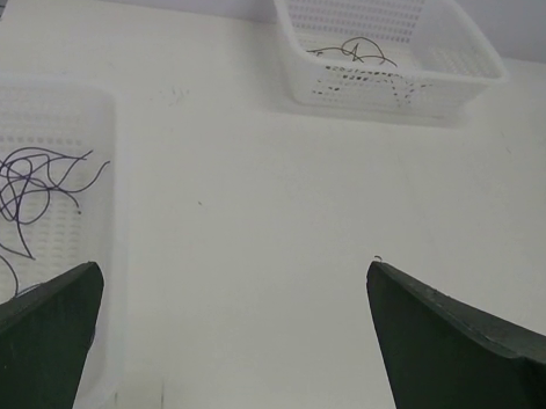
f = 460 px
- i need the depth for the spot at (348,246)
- Roughly 56.0 cm.
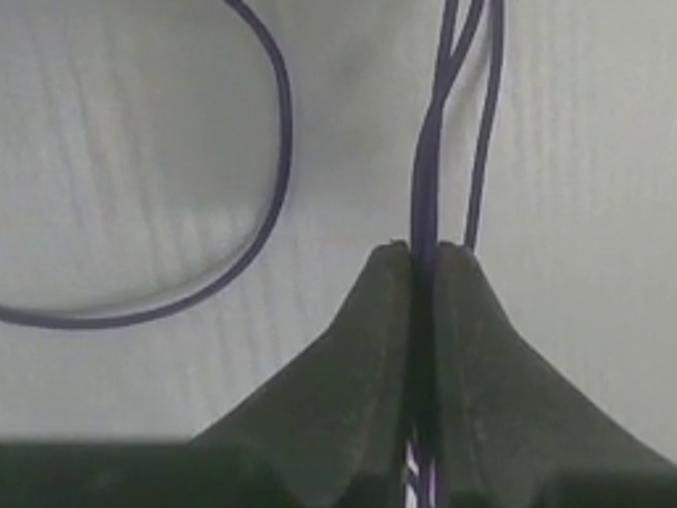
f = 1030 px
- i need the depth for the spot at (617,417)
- Roughly 21.2 cm.
